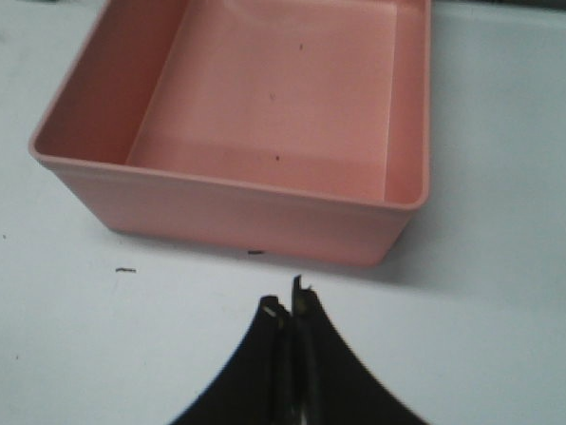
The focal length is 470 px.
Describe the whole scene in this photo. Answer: An open, rectangular pink container sits on a pale, smooth surface with a few small dark marks on it. Dark gripper fingers reach up from the bottom edge of the view. The surface looks shaded on the right-hand side.
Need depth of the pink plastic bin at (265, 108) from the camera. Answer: 16.8 inches.
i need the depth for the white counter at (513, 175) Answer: 15.6 inches.
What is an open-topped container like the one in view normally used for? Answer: Holding or storing things
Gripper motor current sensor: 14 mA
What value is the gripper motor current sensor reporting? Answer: The gripper motor current sensor is reporting 14 mA.
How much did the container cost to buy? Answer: The photo can't tell us what it cost.
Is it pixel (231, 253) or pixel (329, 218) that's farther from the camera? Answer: Pixel (231, 253).
